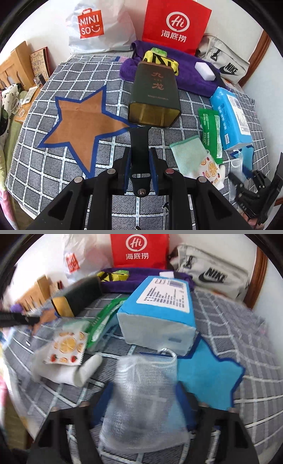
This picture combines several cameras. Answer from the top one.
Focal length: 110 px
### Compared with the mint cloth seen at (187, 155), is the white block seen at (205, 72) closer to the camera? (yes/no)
No.

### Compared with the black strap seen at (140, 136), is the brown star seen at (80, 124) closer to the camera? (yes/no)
No.

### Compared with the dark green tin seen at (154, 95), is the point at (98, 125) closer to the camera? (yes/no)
No.

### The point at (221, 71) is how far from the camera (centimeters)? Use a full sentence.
Relative to the camera, the point at (221, 71) sits at a depth of 35.5 centimeters.

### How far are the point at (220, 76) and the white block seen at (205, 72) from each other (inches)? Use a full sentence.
Between the point at (220, 76) and the white block seen at (205, 72), the distance is 3.0 inches.

